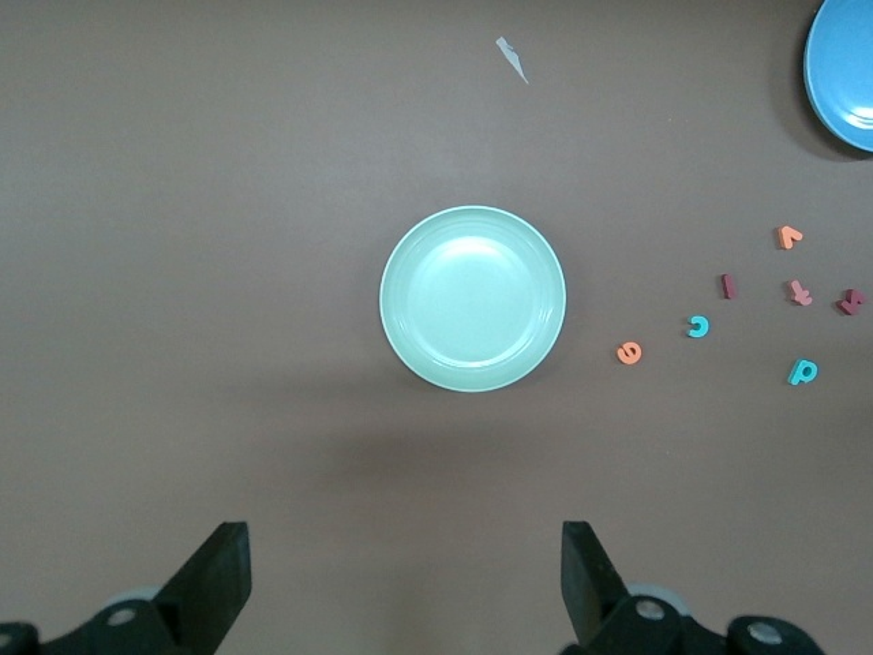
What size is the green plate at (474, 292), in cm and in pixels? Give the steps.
True size ≈ 19.6 cm
Opposite edges: (473, 206), (473, 390)
Size in the image = 390 − 206 = 184 px
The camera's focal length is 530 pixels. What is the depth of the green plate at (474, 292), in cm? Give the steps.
Depth = focal length × true size / size in the image = 530 × 19.6 / 184 = 56.5 cm
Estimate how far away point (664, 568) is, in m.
0.637
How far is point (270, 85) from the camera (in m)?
0.544
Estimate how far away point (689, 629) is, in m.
0.101
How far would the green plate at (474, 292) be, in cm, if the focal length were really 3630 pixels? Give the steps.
Depth = focal length × true size / size in the image = 3630 × 19.6 / 184 = 386.7 cm
